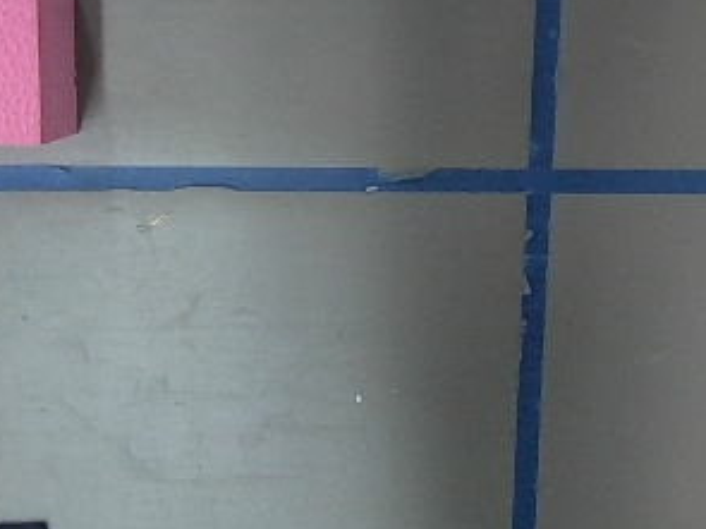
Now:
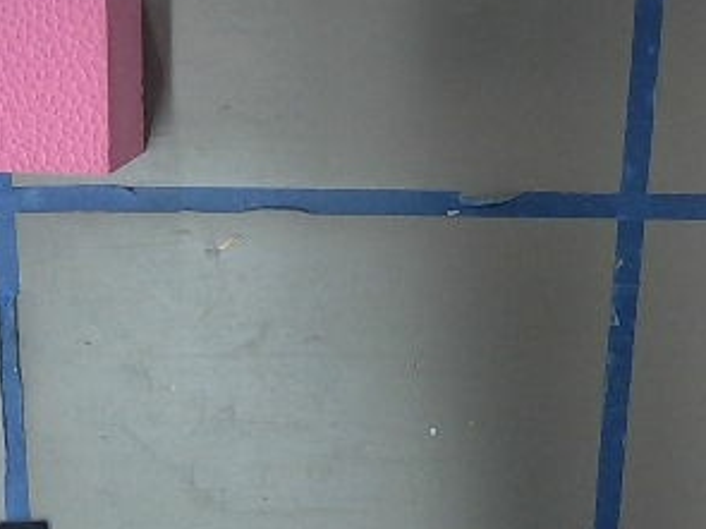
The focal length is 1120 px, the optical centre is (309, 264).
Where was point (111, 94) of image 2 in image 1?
[42, 70]
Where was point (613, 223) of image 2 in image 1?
[522, 197]
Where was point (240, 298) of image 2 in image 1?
[171, 272]
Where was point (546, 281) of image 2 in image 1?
[462, 252]
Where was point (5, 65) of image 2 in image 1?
out of view
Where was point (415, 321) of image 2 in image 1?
[338, 293]
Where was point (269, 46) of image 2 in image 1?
[195, 31]
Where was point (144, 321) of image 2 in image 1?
[80, 297]
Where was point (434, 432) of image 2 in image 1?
[359, 399]
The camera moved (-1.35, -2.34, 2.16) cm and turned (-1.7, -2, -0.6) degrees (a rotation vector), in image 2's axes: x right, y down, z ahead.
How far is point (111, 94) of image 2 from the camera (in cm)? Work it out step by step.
Match in image 1: (42, 70)
Lens distortion: small
Without the rotation = (42, 70) rotated by (1.7, 2, 0.6) degrees = (84, 35)
Shift in y = 35 − 94 = -59 px
Pixels from centre = 35 − 264 = -229 px
Depth = (focal length × move down − pixels from centre × move ahead) / shift = (1120 × (-2.34) − (-229) × 2.16) / (-59) = (-2620.8 − (-494.64)) / (-59) = -2126.16 / (-59) = 36.0 cm
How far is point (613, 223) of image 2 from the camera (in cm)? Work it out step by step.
Match in image 1: (522, 197)
Lens distortion: small
Without the rotation = (522, 197) rotated by (1.7, 2, 0.6) degrees = (564, 165)
Shift in y = 165 − 223 = -58 px
Pixels from centre = 165 − 264 = -99 px
Depth = (focal length × move down − pixels from centre × move ahead) / shift = (1120 × (-2.34) − (-99) × 2.16) / (-58) = (-2620.8 − (-213.84)) / (-58) = -2406.96 / (-58) = 41.5 cm
